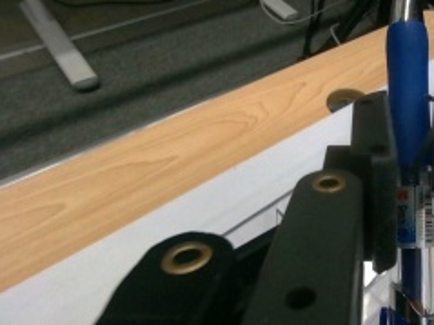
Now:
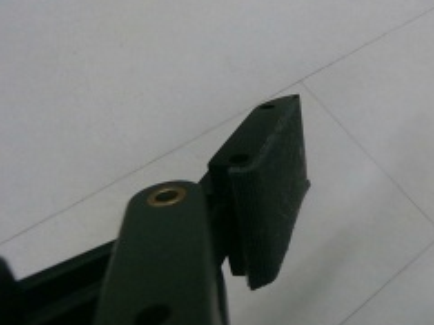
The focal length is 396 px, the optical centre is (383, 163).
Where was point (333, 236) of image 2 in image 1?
out of view
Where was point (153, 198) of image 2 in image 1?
on the gripper
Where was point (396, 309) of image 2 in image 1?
out of view
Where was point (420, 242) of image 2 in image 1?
out of view
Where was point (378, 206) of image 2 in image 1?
out of view
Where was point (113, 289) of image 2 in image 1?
on the gripper
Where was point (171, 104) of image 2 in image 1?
out of view
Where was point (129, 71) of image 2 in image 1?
out of view
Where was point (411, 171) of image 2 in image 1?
out of view
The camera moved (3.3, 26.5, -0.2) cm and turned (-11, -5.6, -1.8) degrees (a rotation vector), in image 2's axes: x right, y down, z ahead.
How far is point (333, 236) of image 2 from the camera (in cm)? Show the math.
Same point in image 1: out of view, so can't triangulate
Estimated depth ≈ 14.7 cm
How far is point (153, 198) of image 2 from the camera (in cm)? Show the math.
Same point in image 1: it moves with the camera, so can't triangulate
Estimated depth ≈ 7.5 cm
